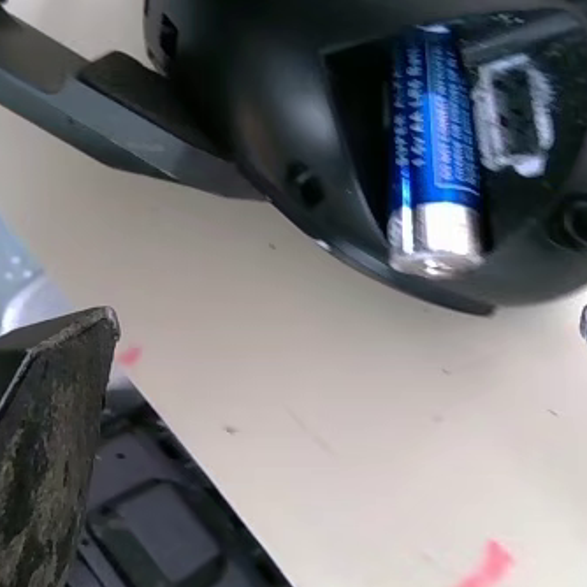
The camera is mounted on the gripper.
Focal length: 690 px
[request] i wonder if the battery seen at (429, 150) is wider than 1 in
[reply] No.
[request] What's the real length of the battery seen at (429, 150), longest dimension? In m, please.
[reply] About 0.041 m.
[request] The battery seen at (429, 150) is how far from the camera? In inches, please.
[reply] It's about 4.4 in away.
